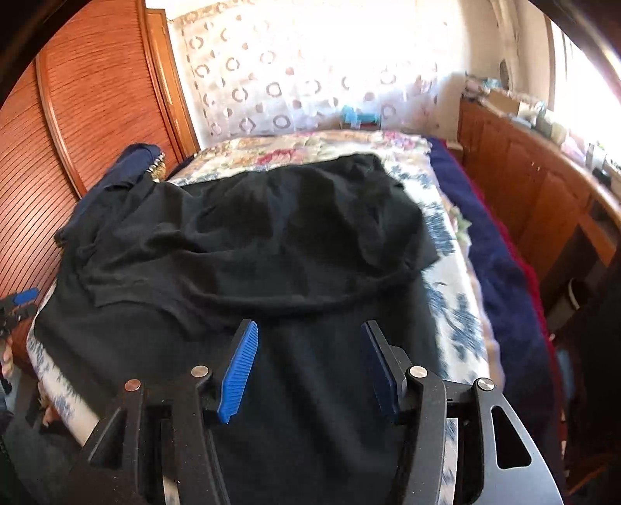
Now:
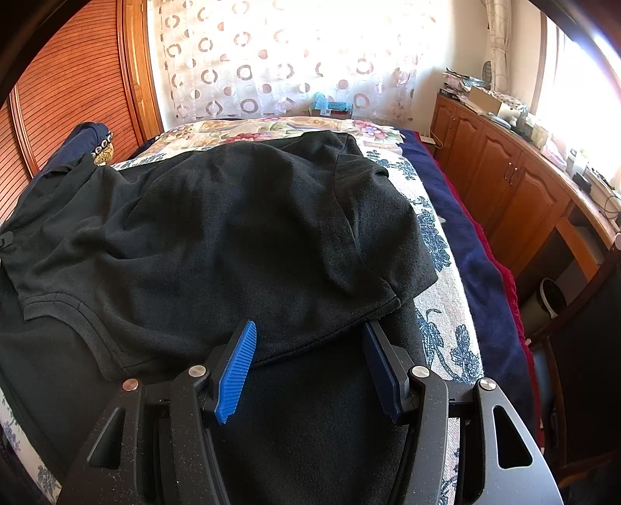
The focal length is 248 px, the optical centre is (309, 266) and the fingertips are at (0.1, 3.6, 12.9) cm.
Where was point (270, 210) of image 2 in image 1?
[319, 215]
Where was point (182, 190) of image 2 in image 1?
[251, 202]
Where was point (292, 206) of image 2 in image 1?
[336, 211]
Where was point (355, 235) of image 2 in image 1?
[379, 230]
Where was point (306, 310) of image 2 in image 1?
[348, 281]
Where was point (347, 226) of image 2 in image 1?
[374, 224]
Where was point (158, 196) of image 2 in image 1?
[232, 207]
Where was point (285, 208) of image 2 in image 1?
[330, 213]
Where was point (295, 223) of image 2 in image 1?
[338, 223]
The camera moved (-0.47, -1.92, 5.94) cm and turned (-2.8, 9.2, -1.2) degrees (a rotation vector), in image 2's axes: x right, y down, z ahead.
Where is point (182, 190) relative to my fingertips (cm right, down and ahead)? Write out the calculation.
Match in image 1: (251, 202)
Lens distortion: too large to triangulate
Depth by eye ≈ 16.5 cm
Right of the camera ≈ -9.7 cm
Down from the camera ≈ -5.8 cm
From the fingertips = (right, down, depth) − fingertips = (-9.7, -5.8, 16.5) − (0.1, 3.6, 12.9) = (-9.8, -9.4, 3.6) cm
Between the fingers? no
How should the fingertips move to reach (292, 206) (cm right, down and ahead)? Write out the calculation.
Match in image 1: (336, 211)
Lens distortion: small
Without the rotation = (336, 211) rotated by (2.8, -9.2, 1.2) degrees = (297, 199)
Shift in y = 199 − 206 = -7 px, too small to triangulate
Depth by eye ≈ 14.9 cm
Right of the camera = (x − centre x) × depth ÷ focal length = (292 − 309) × 14.9 ÷ 248 = -1.0 cm
Down from the camera = (y − centre y) × depth ÷ focal length = (206 − 266) × 14.9 ÷ 248 = -3.6 cm
From the fingertips = (right, down, depth) − fingertips = (-1.0, -3.6, 14.9) − (0.1, 3.6, 12.9) = (-1.1, -7.2, 2.0) cm
Between the fingers? no
